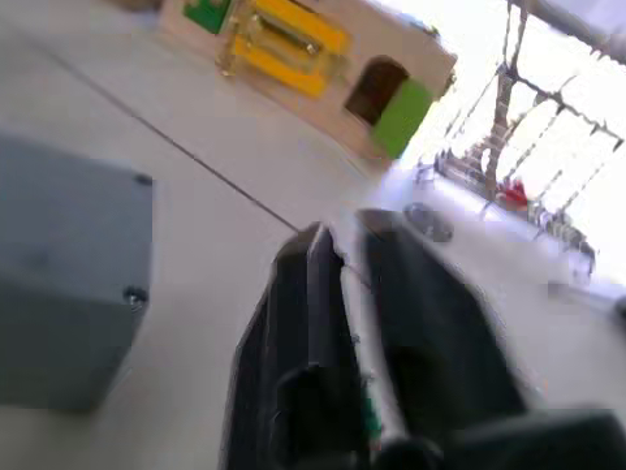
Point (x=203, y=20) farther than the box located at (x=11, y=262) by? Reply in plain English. by 432 millimetres
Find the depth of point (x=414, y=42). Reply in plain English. The camera is 534 millimetres from point (x=414, y=42).
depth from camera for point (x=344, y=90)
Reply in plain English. About 562 millimetres from the camera.
